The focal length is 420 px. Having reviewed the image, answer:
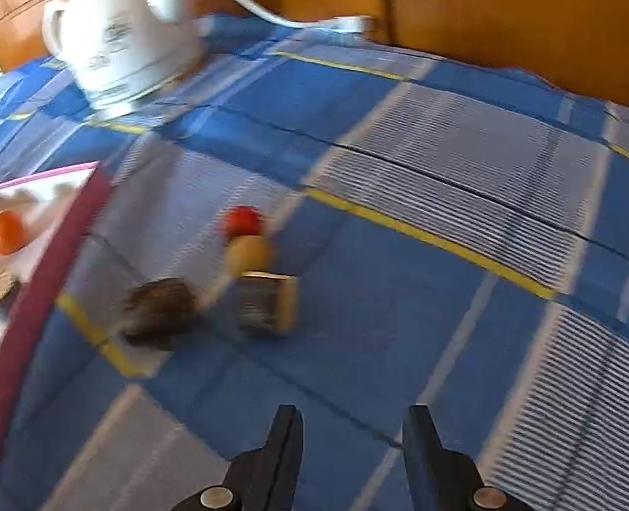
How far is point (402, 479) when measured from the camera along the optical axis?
0.159 meters

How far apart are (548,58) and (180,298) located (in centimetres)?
36.8

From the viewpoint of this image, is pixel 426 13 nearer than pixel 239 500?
No

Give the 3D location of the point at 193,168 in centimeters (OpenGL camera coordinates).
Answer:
(-9.3, 6.8, -31.0)

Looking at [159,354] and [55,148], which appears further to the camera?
[55,148]

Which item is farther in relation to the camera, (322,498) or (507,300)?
(507,300)

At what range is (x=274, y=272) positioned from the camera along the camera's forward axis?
0.789 feet

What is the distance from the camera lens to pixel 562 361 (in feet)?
0.573

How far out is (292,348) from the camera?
0.683 feet

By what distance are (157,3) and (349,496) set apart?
43.9cm

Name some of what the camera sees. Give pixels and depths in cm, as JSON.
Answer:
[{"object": "small red fruit", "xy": [243, 219], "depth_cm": 24.3}, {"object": "bench", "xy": [498, 181], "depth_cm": 25.2}, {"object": "cut chunk", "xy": [268, 304], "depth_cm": 19.3}, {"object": "dark round fruit", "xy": [158, 306], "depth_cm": 20.5}]

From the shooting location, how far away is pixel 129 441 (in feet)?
0.617

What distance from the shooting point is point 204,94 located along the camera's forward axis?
0.387m

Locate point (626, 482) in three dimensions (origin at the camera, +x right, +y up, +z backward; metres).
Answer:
(0.140, -0.099, -0.131)

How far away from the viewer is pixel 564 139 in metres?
0.266

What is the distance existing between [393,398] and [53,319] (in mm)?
209

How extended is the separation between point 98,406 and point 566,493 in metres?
0.241

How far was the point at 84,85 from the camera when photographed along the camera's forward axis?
396mm
